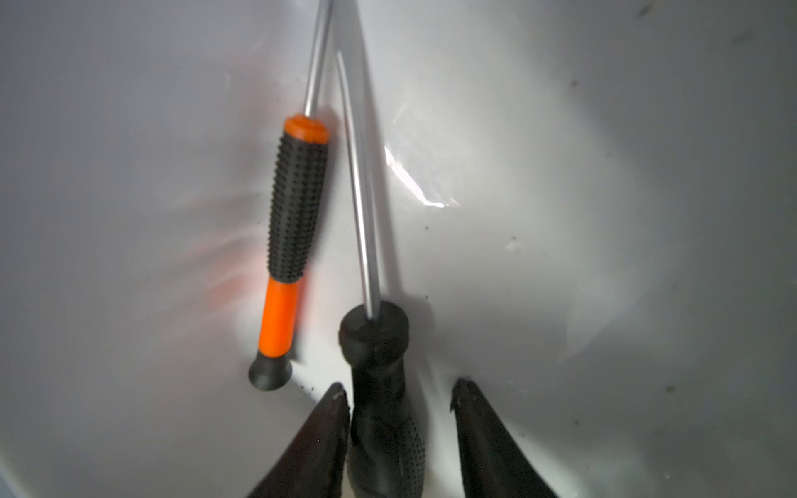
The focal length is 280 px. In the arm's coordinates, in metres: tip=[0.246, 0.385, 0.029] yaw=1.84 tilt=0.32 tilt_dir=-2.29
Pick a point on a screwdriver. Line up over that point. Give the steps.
Screwdriver: pixel (305, 133)
Spot straight below the gripper: (401, 402)
Error right in the picture ≈ -0.025 m
Error up in the picture ≈ 0.079 m
Picture right, in the arm's axes = (cos(yaw), sin(yaw)) = (cos(1.84), sin(1.84)) = (-0.266, 0.964)
Picture up, in the arm's axes = (-sin(yaw), cos(yaw)) = (-0.964, -0.266)
Move = error right × picture right + error up × picture up = -0.025 × (-0.266, 0.964) + 0.079 × (-0.964, -0.266) = (-0.070, -0.045) m
Target = tip + move = (0.246, 0.385) + (-0.070, -0.045) = (0.176, 0.340) m
Distance to move = √((-0.070)² + (-0.045)²) = 0.083 m
Lined up already (within 0.02 m)? 0.083 ≥ 0.02, so no
